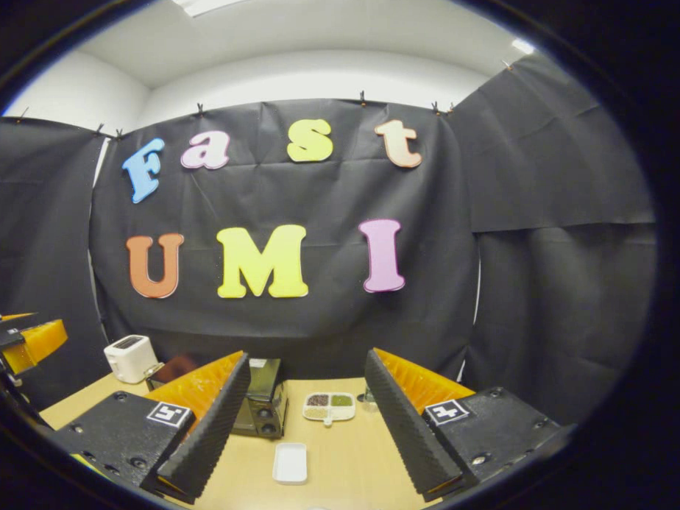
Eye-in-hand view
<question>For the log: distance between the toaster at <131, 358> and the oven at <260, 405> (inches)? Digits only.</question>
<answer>23.5</answer>
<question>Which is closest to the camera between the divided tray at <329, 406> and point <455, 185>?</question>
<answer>divided tray at <329, 406></answer>
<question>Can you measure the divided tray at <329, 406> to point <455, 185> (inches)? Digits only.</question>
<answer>42.1</answer>
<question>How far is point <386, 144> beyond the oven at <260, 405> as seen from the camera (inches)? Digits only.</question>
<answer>20.5</answer>
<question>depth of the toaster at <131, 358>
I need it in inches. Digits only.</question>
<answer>20.6</answer>
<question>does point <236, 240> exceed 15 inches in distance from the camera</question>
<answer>yes</answer>
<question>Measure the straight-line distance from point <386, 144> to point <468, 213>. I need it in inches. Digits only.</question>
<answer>18.9</answer>
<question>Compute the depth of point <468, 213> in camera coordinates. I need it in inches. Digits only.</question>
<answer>35.4</answer>
